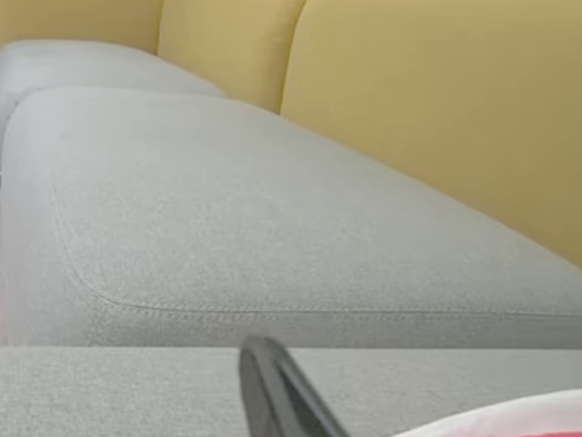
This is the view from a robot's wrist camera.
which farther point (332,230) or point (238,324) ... Point (332,230)
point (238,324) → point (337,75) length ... 38 inches
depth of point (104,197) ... 30 inches
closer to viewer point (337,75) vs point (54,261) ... Point (54,261)
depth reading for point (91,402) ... 13 inches
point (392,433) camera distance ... 14 inches
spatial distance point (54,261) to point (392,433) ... 16 inches
